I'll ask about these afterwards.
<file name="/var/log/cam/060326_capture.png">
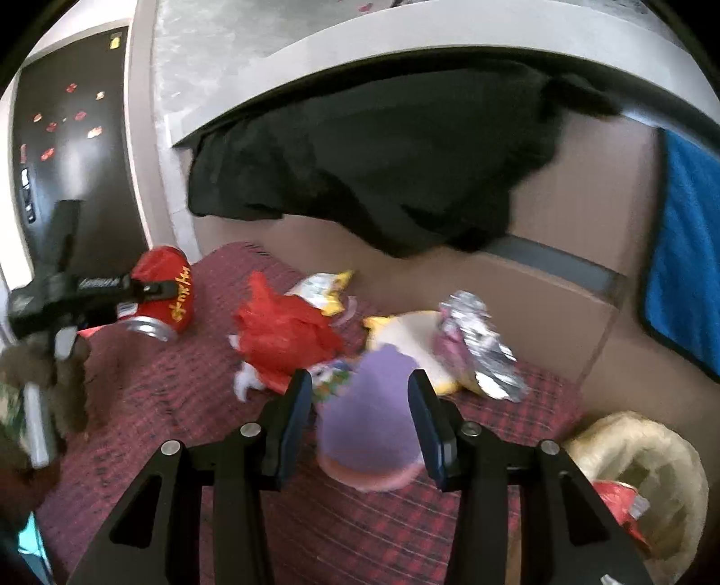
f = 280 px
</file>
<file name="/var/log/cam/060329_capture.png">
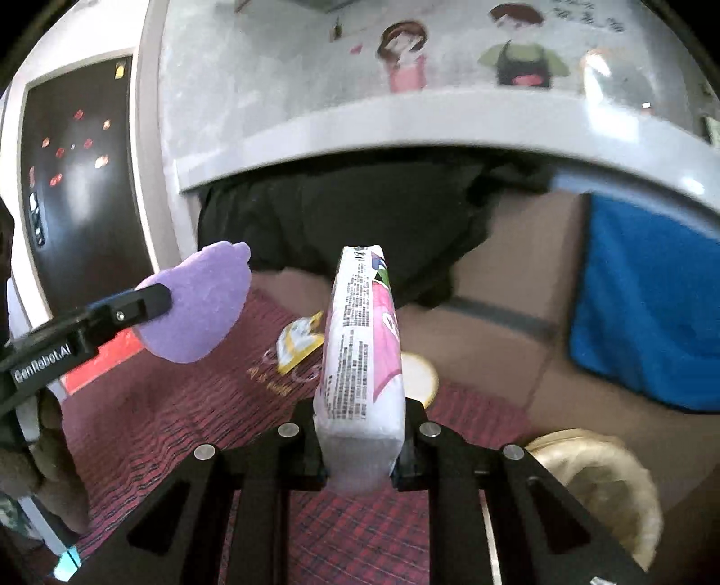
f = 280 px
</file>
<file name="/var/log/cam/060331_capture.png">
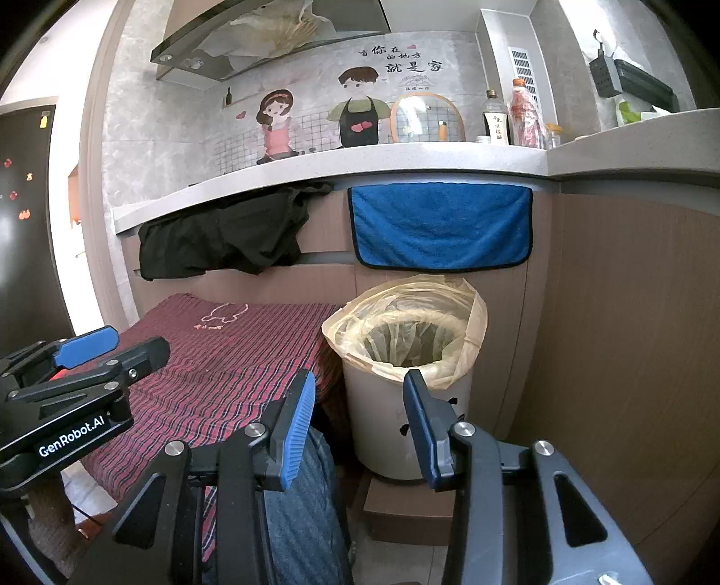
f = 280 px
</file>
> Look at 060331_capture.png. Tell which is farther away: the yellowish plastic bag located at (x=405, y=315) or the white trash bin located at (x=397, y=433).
The yellowish plastic bag is the farther one.
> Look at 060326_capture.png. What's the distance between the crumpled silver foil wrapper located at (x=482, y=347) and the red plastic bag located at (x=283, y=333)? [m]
Looks like 0.150 metres.
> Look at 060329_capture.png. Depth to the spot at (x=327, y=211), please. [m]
About 0.313 metres.
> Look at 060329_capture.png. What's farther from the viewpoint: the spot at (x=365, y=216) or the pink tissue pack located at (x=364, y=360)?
The more distant is the spot at (x=365, y=216).
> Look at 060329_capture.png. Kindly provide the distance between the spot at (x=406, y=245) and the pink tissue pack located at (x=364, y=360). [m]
Estimated: 0.206 metres.
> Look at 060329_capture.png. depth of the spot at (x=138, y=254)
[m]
Depth: 1.632 metres.
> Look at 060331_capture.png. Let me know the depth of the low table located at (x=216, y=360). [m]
0.432 metres from the camera.
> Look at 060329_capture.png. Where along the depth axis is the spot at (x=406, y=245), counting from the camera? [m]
The camera is 0.262 metres from the spot at (x=406, y=245).
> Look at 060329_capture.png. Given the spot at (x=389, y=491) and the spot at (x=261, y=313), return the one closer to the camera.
The spot at (x=389, y=491), it seems.
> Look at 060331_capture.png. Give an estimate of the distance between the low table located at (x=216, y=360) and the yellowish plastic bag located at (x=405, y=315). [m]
Somewhere around 0.375 metres.
